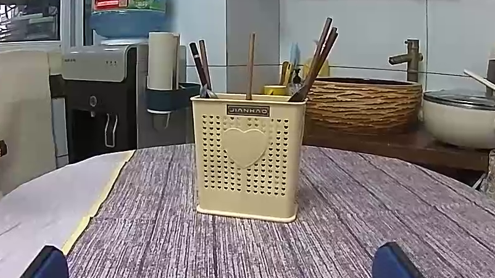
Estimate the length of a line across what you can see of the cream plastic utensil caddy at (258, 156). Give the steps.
True size ≈ 13.3 cm
Opposite edges: (195, 152), (299, 160)
Size in the image = √((299 - 195)² + (160 - 152)²) = 104 px
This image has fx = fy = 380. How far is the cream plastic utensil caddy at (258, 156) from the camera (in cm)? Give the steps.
Distance = focal length × true size / size in the image = 380 × 13.3 / 104 = 48.6 cm
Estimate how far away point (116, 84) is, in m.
1.072
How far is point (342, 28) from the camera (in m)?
1.356
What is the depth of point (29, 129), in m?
1.146
